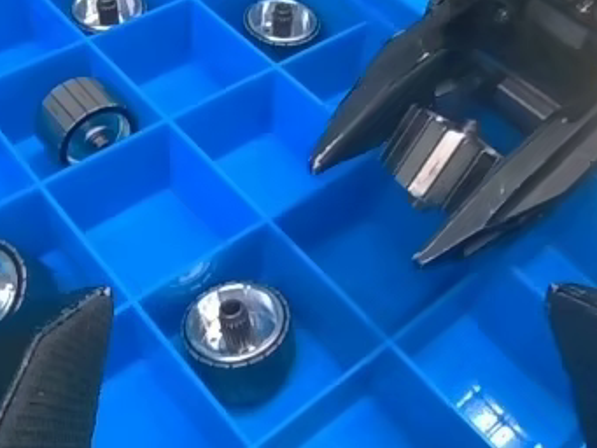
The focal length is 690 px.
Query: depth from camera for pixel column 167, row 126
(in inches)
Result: About 9.7in.
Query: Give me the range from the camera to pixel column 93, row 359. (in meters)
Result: 0.093m or so.
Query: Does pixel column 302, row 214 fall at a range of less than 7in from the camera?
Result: nope
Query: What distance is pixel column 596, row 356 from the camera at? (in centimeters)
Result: About 9.0cm.
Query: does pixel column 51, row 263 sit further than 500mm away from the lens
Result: nope
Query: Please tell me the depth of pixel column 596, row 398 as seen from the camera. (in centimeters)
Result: 9.1cm from the camera.
